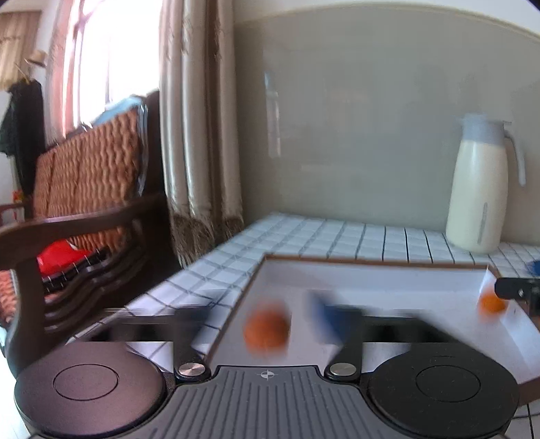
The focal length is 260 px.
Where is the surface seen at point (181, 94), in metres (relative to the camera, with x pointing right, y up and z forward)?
(-0.221, 0.317, 0.568)

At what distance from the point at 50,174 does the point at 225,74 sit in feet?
4.47

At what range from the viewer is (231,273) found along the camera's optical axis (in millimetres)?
388

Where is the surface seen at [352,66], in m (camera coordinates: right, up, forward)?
(0.197, 0.370, 0.518)

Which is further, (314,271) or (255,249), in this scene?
(255,249)

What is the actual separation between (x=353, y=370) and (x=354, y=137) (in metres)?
0.59

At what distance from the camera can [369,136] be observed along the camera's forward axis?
0.55 meters

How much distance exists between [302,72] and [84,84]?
1614mm

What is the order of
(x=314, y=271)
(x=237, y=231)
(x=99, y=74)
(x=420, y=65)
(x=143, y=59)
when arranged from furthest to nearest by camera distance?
1. (x=99, y=74)
2. (x=143, y=59)
3. (x=237, y=231)
4. (x=420, y=65)
5. (x=314, y=271)

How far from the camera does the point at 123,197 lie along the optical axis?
2.251 ft

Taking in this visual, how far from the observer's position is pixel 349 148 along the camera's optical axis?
58.0 cm

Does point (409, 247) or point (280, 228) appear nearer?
point (409, 247)

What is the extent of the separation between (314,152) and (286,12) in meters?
0.42

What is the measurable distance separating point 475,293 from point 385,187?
344 millimetres

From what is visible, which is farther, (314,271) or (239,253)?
(239,253)

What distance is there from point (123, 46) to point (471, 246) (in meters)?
1.63

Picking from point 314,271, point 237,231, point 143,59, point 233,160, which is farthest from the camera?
point 143,59

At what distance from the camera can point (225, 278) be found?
1.222 feet

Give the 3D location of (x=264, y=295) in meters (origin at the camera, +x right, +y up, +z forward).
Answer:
(-0.007, -0.095, 0.312)

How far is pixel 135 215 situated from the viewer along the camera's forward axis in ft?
2.04

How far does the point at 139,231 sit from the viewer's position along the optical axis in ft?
2.21

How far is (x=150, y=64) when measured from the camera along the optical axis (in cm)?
91.2

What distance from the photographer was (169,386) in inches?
2.08
